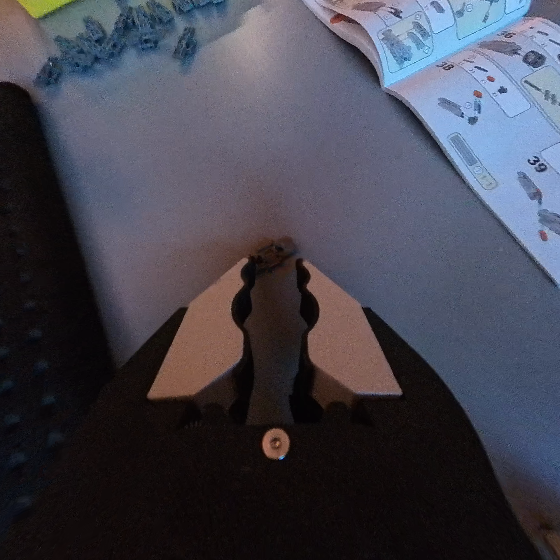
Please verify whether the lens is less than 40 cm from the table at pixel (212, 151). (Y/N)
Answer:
Y.
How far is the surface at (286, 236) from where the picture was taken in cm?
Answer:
16.8 cm.
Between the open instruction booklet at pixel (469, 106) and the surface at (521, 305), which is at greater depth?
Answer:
The open instruction booklet at pixel (469, 106).
